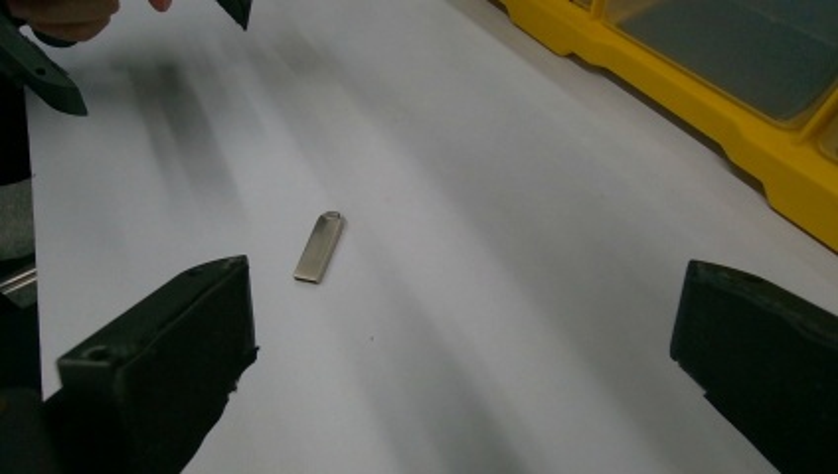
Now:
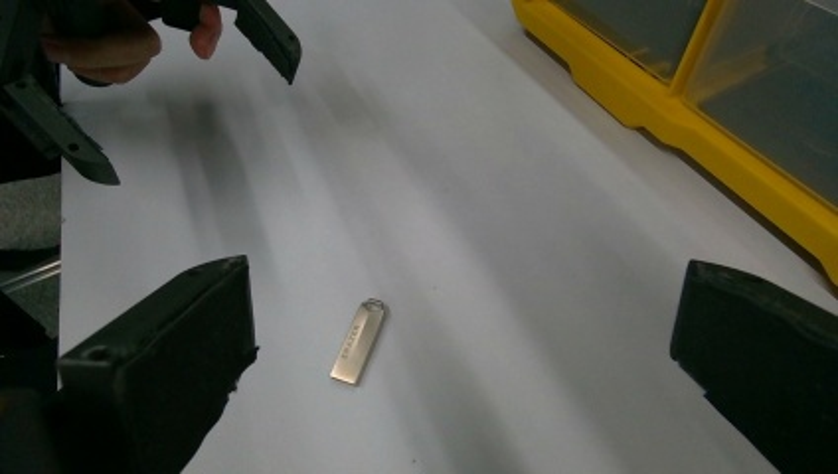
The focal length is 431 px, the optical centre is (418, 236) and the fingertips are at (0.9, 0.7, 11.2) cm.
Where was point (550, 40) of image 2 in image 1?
out of view
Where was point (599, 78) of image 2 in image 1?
[531, 12]
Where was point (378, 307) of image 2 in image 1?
[335, 217]
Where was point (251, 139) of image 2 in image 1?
[214, 92]
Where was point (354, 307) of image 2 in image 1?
[313, 220]
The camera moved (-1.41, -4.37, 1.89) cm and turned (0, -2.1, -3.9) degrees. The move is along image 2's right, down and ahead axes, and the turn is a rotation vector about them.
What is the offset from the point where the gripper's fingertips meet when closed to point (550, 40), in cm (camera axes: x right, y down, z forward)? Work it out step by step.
In image 1: out of view, so can't triangulate
Depth ≈ 27.9 cm
Right of the camera = (x - centre x) × depth / focal length = (550 - 418) × 27.9 / 431 = 8.5 cm
Down from the camera = (y - centre y) × depth / focal length = (40 - 236) × 27.9 / 431 = -12.7 cm
Offset = (right, down, depth) - fingertips = (8.5, -12.7, 27.9) - (0.9, 0.7, 11.2) = (7.6, -13.4, 16.7) cm
Between the fingers? no
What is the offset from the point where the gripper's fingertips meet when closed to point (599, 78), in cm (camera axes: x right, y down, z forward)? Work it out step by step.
In image 1: (531, 12)
Lens distortion: small
With the camera's turn undone = (531, 12) rotated by (0, 2.1, 3.9) degrees = (563, 18)
Parallax in y = 18 - 78 = -60 px
Pixels from centre = 18 - 236 = -218 px
Depth = (focal length × move down - pixels from centre × move ahead) / parallax = (431 × (-4.37) - (-218) × 1.89) / (-60) = (-1883.47 - (-412.02)) / (-60) = -1471.45 / (-60) = 24.5 cm
Right of the camera ≈ 10.4 cm
Down from the camera ≈ -9.1 cm
Offset = (right, down, depth) - fingertips = (10.4, -9.1, 24.5) - (0.9, 0.7, 11.2) = (9.5, -9.8, 13.3) cm
Between the fingers? no
